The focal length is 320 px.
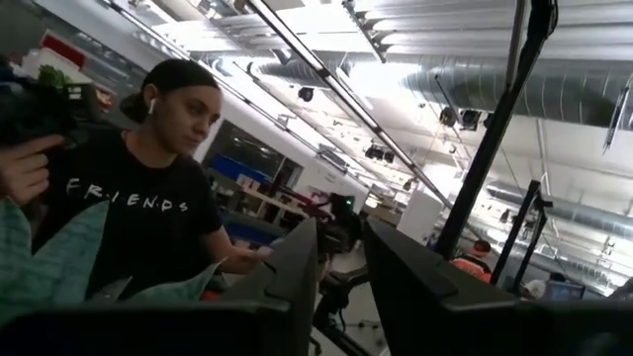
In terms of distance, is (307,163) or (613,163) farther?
(307,163)

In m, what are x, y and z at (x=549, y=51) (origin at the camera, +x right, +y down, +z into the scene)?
(1.630, -0.867, 2.208)

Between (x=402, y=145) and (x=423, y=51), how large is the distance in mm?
2300

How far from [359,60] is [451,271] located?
3514mm

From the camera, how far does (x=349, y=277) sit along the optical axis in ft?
3.07

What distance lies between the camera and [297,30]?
3.36 m

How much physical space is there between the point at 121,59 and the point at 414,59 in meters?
4.04

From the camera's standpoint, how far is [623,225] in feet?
12.53

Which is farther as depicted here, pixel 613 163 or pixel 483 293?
pixel 613 163

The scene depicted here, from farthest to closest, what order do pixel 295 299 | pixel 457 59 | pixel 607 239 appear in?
pixel 607 239
pixel 457 59
pixel 295 299

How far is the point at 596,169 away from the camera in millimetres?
3477

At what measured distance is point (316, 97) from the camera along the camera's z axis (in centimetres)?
514.9

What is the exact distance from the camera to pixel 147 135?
0.70 meters

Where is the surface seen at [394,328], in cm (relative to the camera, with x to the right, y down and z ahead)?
(2.0, 3.9, 8.1)

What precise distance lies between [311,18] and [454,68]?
1407 millimetres

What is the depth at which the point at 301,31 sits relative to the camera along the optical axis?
132.15 inches

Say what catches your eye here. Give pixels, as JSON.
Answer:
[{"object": "dark shirt", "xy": [148, 198]}]

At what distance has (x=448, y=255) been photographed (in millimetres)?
791
